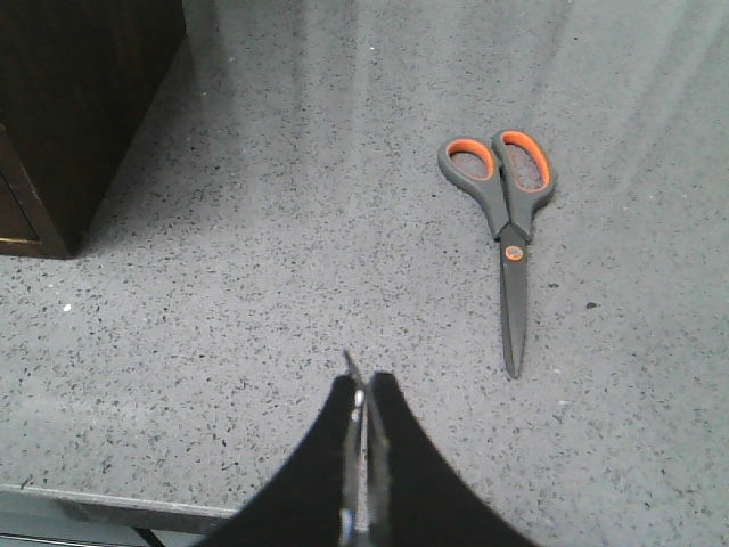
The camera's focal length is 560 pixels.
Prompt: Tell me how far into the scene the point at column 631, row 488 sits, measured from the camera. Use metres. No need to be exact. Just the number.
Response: 0.26

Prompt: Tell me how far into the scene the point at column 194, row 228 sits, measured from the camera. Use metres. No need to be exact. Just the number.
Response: 0.34

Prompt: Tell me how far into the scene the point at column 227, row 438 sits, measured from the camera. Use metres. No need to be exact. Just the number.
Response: 0.27

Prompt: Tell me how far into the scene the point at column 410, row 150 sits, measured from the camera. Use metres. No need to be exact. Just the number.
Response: 0.40

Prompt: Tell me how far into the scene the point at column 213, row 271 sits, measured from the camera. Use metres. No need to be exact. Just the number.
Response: 0.33

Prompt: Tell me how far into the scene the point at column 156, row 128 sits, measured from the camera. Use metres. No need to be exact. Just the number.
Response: 0.40

